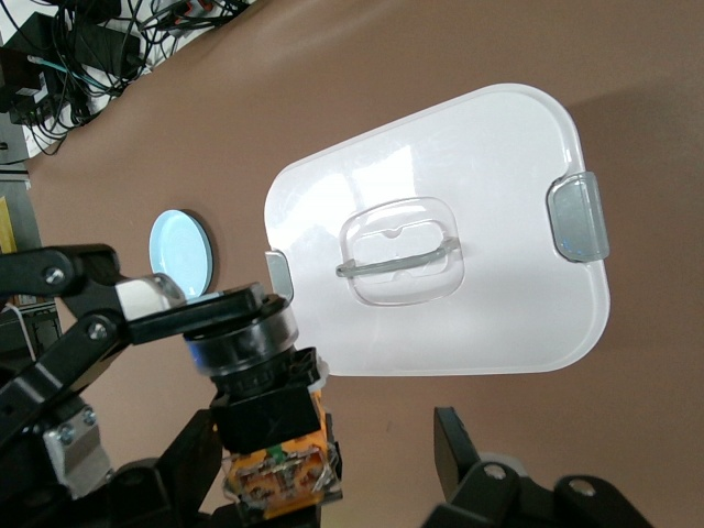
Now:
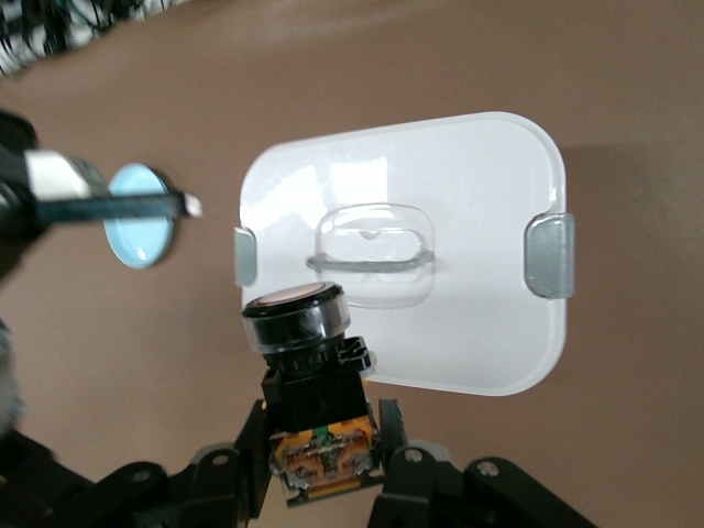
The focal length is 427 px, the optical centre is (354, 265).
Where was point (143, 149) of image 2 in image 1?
[174, 193]
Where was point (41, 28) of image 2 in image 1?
[66, 102]
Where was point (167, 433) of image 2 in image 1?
hidden
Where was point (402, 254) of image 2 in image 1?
[427, 246]
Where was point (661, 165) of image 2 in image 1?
[687, 98]
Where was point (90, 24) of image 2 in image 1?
[106, 88]
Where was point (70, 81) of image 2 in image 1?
[99, 145]
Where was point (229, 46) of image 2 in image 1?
[230, 79]
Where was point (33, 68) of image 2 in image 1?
[64, 139]
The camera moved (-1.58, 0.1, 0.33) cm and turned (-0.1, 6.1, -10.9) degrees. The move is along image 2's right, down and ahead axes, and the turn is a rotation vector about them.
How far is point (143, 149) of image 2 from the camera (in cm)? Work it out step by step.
Match in image 1: (174, 193)
Lens distortion: small
Without the rotation = (174, 193) rotated by (0.1, -6.1, 10.9) degrees = (136, 150)
Parallax in x = 136 − 143 = -7 px, too small to triangulate
Depth ≈ 78.0 cm
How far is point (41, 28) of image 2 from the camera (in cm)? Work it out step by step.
Match in image 1: (66, 102)
Lens distortion: small
Without the rotation = (66, 102) rotated by (0.1, -6.1, 10.9) degrees = (35, 28)
Parallax in x = 35 − 41 = -6 px, too small to triangulate
Depth ≈ 88.7 cm
